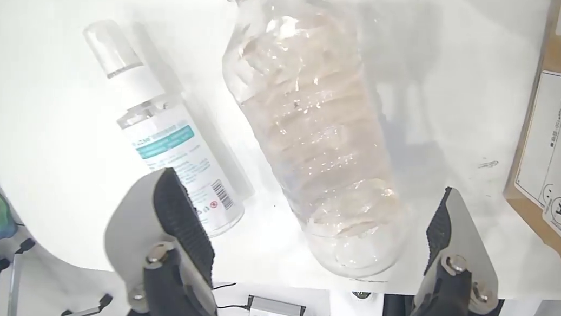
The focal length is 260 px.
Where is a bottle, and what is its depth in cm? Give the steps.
Location: (157, 124)
Edge pixels: (91, 24), (228, 229)
Apparent size = sqrt((228 - 91)**2 + (229 - 24)**2) = 247 px
Physical size ~ 14.2 cm
Distance = focal length * physical size / apparent size = 260 * 14.2 / 247 = 14.9 cm
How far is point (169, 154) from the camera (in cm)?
15.5
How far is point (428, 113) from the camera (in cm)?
16.3
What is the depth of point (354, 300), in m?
0.70
